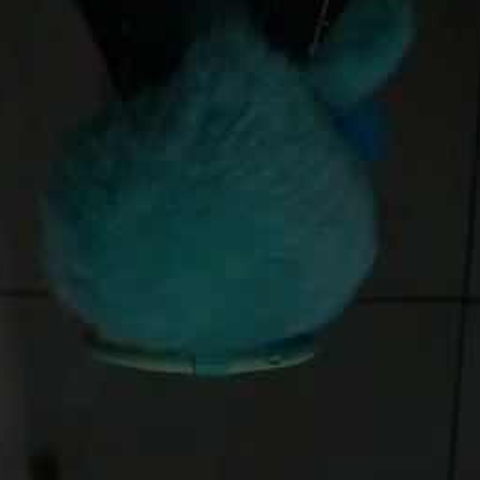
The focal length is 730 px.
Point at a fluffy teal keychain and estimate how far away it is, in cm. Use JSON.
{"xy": [207, 207], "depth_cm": 9.2}
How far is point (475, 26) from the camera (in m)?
0.725
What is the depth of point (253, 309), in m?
0.112
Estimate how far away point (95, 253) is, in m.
0.100
